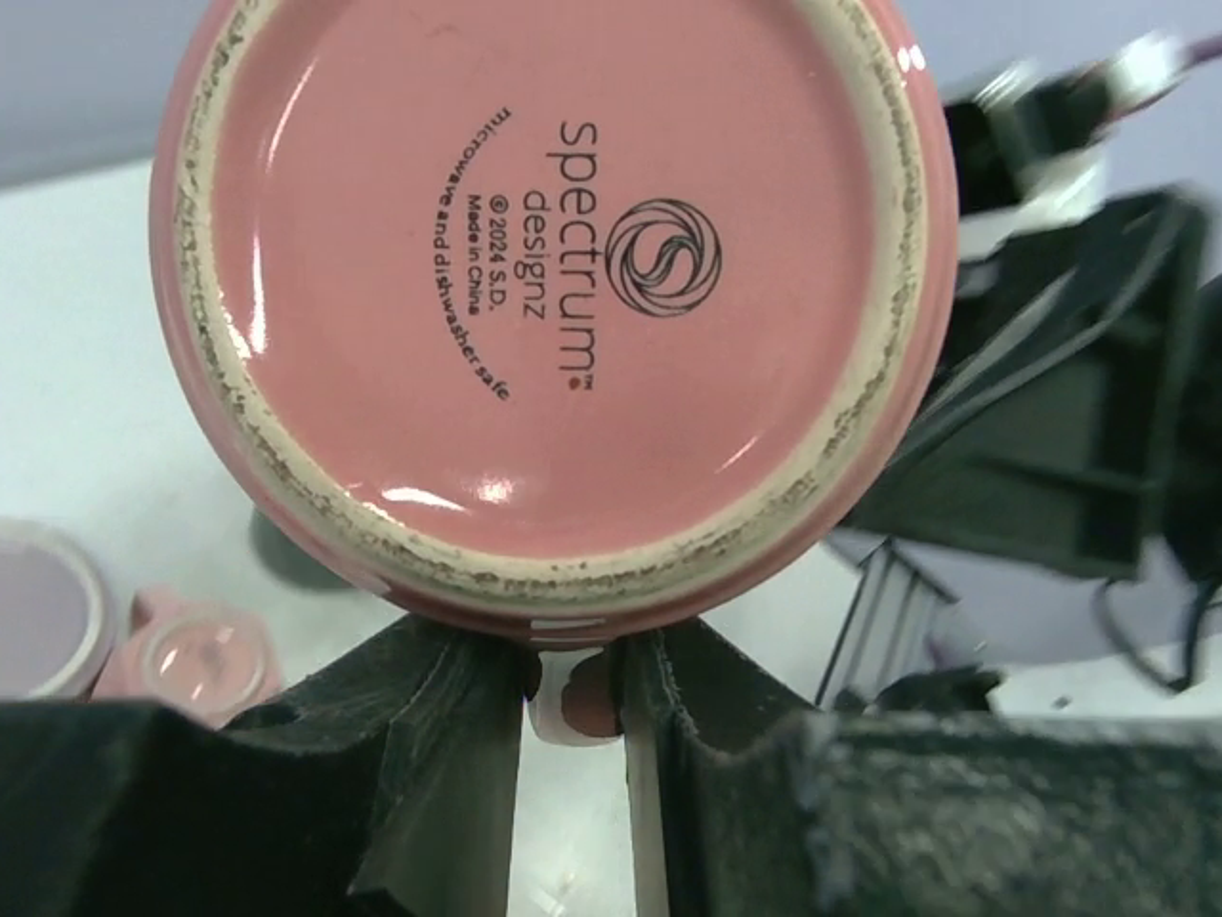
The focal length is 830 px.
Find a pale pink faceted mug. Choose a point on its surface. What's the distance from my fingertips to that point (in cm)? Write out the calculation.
Where the fingertips would meet: pixel (568, 562), depth ~ 14.9 cm
Pale pink faceted mug: pixel (552, 228), depth ~ 8.2 cm
Forward = object depth - fingertip depth = 8.2 - 14.9 = -6.7 cm
Right of the fingertips ~ 0.1 cm
Down from the fingertips ~ -4.1 cm
Straight-line distance = sqrt(forward**2 + right**2 + down**2) = sqrt((-6.7)**2 + 0.1**2 + (-4.1)**2) = 7.9 cm
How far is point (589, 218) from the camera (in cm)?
8.2
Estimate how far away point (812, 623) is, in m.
0.712
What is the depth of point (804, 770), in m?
0.032
